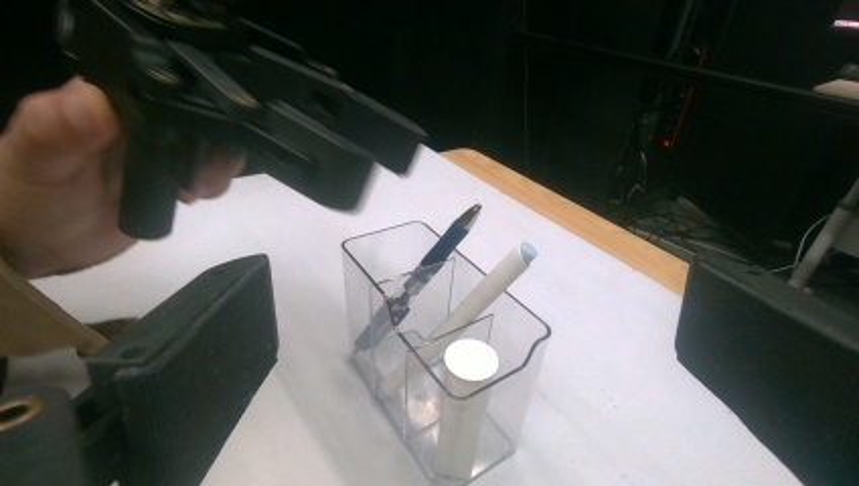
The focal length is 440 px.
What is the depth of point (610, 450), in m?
0.274
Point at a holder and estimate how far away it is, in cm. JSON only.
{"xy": [398, 359], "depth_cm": 23.9}
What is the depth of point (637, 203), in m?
1.979
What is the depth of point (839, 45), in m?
1.352
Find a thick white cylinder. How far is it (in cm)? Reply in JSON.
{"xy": [469, 355], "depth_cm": 21.6}
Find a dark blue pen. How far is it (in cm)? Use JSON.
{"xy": [454, 235], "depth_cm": 26.7}
